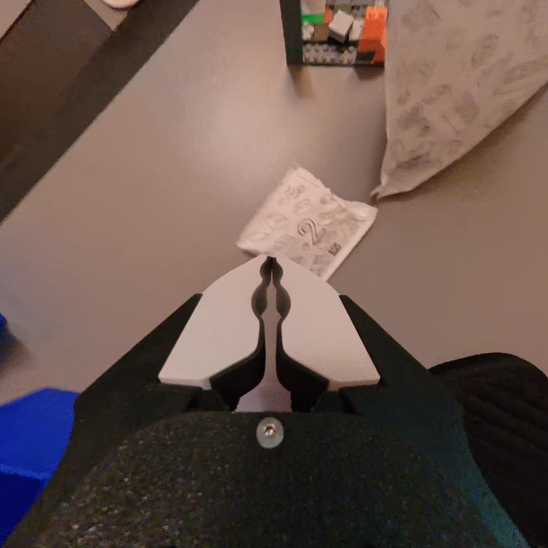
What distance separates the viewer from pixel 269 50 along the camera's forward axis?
8.94 inches

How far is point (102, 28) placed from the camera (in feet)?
0.78

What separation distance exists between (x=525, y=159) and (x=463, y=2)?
191 millimetres

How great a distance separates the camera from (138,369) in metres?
0.07

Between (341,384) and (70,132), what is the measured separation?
35.2 cm

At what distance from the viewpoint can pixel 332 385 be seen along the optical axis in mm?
63

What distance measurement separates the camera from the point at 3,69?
0.817 ft

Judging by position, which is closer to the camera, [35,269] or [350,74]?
[350,74]

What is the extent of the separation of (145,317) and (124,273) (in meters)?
0.05

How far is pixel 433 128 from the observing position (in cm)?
16.6

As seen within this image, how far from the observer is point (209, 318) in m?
0.08

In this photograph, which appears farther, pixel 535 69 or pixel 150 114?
pixel 150 114

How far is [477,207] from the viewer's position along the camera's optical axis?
0.716ft

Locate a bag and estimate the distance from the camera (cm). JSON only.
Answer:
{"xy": [308, 228], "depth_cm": 21.1}

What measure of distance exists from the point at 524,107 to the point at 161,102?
0.35 meters

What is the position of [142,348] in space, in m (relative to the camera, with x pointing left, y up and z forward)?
(0.041, -0.023, 0.071)

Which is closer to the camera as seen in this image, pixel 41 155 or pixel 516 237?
pixel 516 237

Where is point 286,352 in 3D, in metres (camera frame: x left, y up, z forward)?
(-0.004, -0.024, 0.071)
